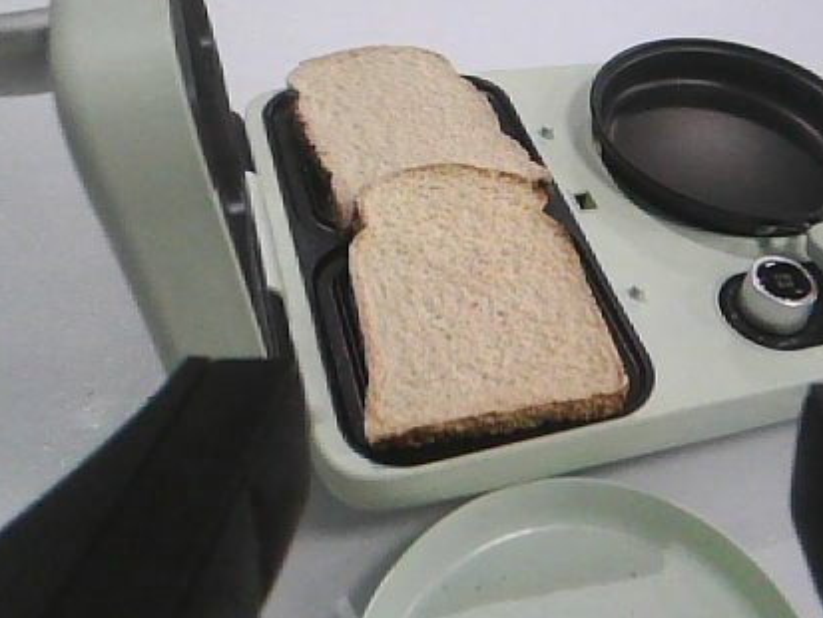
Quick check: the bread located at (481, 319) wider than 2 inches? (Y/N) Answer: Y
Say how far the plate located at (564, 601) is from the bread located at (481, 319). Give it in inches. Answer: 4.7
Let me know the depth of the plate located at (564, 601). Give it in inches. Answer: 15.8
